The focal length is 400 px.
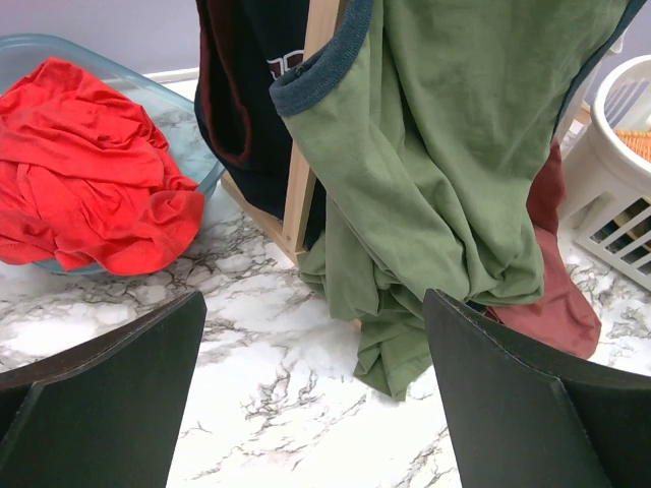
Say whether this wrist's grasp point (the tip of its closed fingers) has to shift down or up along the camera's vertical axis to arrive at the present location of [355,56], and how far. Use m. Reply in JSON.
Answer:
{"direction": "up", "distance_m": 0.127}

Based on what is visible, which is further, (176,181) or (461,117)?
(176,181)

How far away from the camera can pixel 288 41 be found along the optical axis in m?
0.289

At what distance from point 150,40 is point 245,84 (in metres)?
0.380

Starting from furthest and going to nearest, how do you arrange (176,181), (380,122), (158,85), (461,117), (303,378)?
(158,85)
(176,181)
(303,378)
(461,117)
(380,122)

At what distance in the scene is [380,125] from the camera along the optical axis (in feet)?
0.889

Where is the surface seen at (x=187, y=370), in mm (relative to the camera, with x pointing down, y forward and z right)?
(40, 131, -47)

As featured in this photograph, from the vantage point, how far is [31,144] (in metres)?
0.442

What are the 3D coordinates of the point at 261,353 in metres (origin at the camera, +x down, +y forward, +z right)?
(0.108, 0.412, -0.069)

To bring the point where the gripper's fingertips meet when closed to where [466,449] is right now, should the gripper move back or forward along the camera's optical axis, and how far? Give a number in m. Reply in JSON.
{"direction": "back", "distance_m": 0.046}

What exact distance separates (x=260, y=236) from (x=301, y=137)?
0.259 m

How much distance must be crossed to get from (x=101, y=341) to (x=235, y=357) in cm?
32.6

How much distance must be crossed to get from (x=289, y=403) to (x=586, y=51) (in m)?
0.384

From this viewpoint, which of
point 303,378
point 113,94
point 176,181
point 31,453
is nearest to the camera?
point 31,453

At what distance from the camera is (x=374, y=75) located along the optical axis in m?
0.246

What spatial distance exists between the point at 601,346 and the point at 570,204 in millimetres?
180

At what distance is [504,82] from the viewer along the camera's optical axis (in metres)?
0.293

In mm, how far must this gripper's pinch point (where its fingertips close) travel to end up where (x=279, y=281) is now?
314

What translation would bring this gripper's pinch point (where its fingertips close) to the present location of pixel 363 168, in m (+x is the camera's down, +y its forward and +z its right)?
(-0.070, 0.105, 0.029)

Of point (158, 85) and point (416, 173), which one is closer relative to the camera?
point (416, 173)

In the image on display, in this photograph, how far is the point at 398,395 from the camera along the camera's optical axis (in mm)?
399

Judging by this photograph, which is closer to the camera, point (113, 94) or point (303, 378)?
point (303, 378)

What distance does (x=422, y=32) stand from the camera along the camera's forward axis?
25.8 cm

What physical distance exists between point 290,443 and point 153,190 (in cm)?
30.8

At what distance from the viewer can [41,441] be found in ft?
0.219

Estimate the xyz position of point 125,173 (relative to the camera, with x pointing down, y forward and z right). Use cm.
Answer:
(-8.6, 45.0, -23.0)

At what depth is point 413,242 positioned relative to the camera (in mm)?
309
